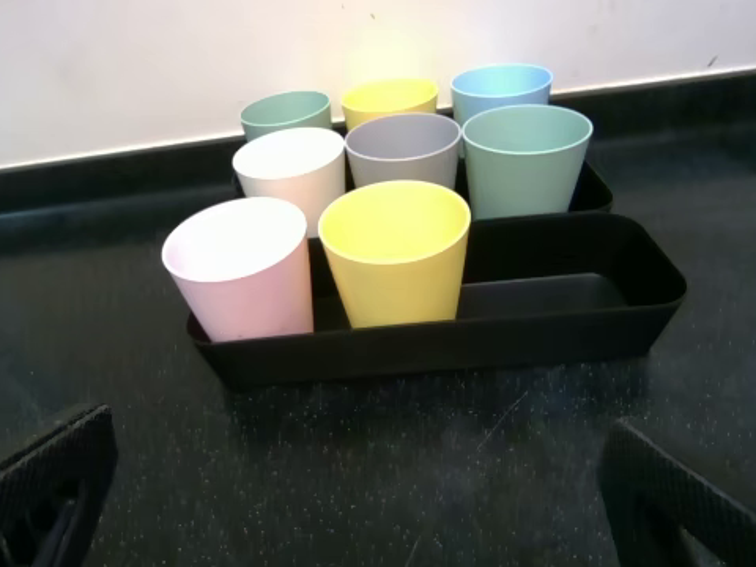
Is the black tray at (574, 284) more or less of a hazard to an arm working on the left side of the view than to one on the right?
[A] less [B] more
Answer: [A] less
Suppose a light puff of air blows the plain white cup at (312, 147) slightly toward the camera's left. Do the plain white cup at (312, 147) and the green cup at (528, 139) end up closer together or further apart?
[A] further apart [B] closer together
Answer: [A] further apart
With x growing to the right, is centre_x minus the green cup at (528, 139)'s x less than zero?
[A] no [B] yes
Answer: [B] yes
Pulling the pink cup at (235, 249) toward the side edge of the photo it's closest to: left or right?
[A] right [B] left
Answer: [B] left
If paint floods the photo upward from the bottom, does the green cup at (528, 139) stay clear of it longer than the yellow cup at (392, 227)?
[A] no [B] yes
Answer: [B] yes
